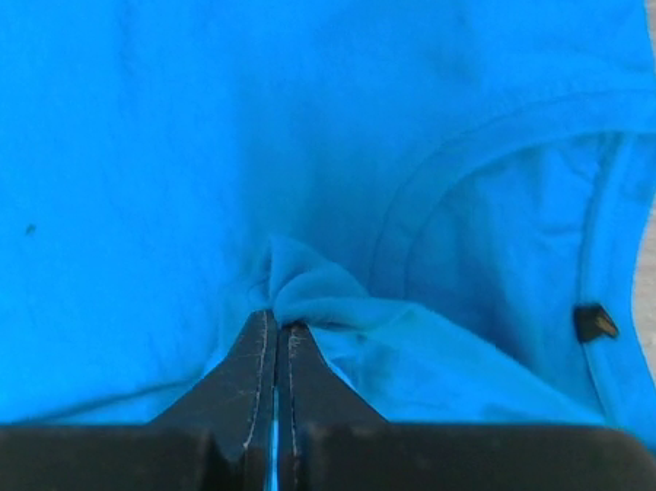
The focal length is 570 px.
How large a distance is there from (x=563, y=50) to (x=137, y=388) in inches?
8.81

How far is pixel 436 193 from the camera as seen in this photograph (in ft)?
0.747

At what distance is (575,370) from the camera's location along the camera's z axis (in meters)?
0.248

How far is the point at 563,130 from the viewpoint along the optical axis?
0.711 feet

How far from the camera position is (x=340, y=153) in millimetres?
228

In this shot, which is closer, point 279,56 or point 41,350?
point 279,56

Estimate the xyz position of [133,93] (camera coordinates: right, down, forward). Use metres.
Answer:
(-0.078, -0.060, 0.224)

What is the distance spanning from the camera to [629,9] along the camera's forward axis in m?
0.213

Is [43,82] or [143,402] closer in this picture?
[43,82]

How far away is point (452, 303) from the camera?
24.2cm

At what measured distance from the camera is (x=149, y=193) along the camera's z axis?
233 mm

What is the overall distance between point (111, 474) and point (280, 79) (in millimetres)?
206

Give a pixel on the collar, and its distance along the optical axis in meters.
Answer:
[461,160], 0.224 meters

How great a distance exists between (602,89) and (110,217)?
198 mm

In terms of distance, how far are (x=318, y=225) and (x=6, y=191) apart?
133mm

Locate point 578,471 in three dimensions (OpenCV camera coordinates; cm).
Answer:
(1.4, 1.3, 3.4)

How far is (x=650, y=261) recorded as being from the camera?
240 mm

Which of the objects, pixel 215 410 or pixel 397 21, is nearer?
pixel 215 410
